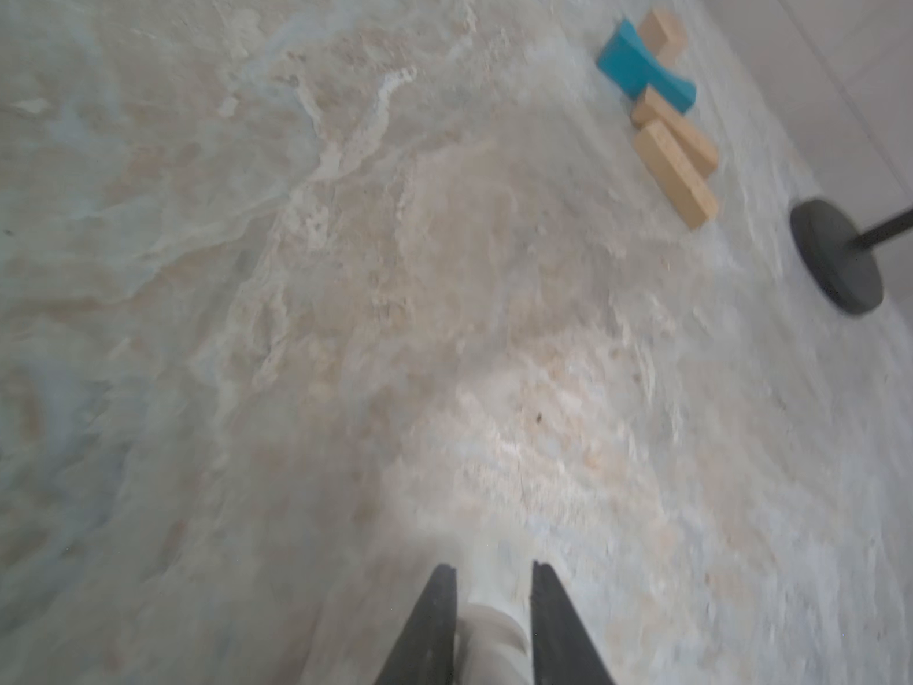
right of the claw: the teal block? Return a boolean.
true
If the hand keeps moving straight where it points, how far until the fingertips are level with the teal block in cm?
27.6 cm
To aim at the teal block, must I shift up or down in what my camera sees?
up
